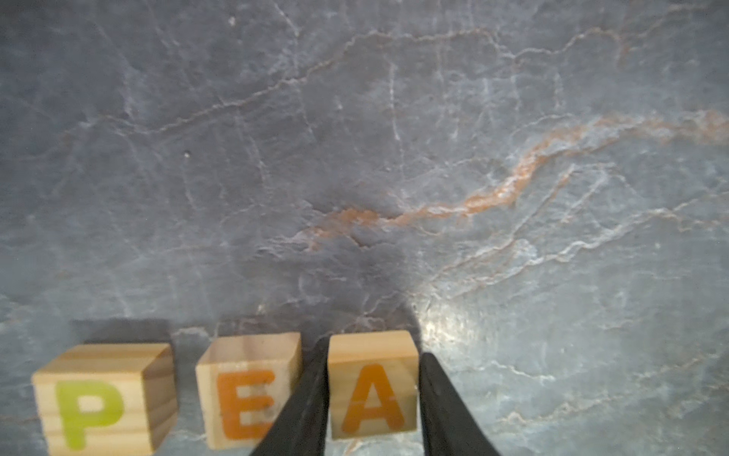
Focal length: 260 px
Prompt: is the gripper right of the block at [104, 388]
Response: Yes

